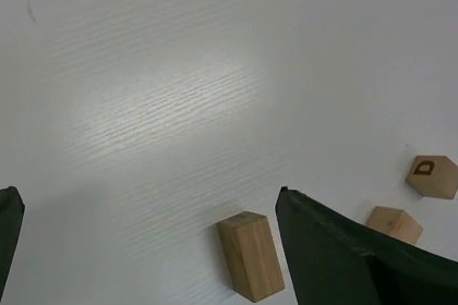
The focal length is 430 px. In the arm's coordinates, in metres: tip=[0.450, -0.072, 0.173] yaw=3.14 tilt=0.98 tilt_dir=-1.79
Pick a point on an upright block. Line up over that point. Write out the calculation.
Upright block: pixel (251, 256)
Spot straight below the gripper: (87, 189)
Error right in the image ≈ 0.118 m
Error up in the image ≈ -0.051 m
Image right, in the arm's axes = (cos(yaw), sin(yaw)) = (cos(3.14), sin(3.14)) = (-1.000, 0.002)
Image up, in the arm's axes = (-sin(yaw), cos(yaw)) = (-0.002, -1.000)
Move = error right · image right + error up · image up = 0.118 · (-1.000, 0.002) + (-0.051) · (-0.002, -1.000) = (-0.118, 0.051) m
Target = tip + move = (0.450, -0.072) + (-0.118, 0.051) = (0.332, -0.021) m
Length of the move = √((-0.118)² + 0.051²) = 0.129 m
Lined up before the move (within 0.02 m)? 0.129 ≥ 0.02, so no
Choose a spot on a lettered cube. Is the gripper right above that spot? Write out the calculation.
Lettered cube: pixel (435, 177)
Spot straight below the gripper: (87, 189)
Error right in the image ≈ 0.306 m
Error up in the image ≈ 0.006 m
Image right, in the arm's axes = (cos(yaw), sin(yaw)) = (cos(3.14), sin(3.14)) = (-1.000, 0.002)
Image up, in the arm's axes = (-sin(yaw), cos(yaw)) = (-0.002, -1.000)
Move = error right · image right + error up · image up = 0.306 · (-1.000, 0.002) + 0.006 · (-0.002, -1.000) = (-0.306, -0.005) m
Target = tip + move = (0.450, -0.072) + (-0.306, -0.005) = (0.144, -0.077) m
Length of the move = √((-0.306)² + (-0.005)²) = 0.306 m
Lined up (within 0.02 m)? 0.306 ≥ 0.02, so no
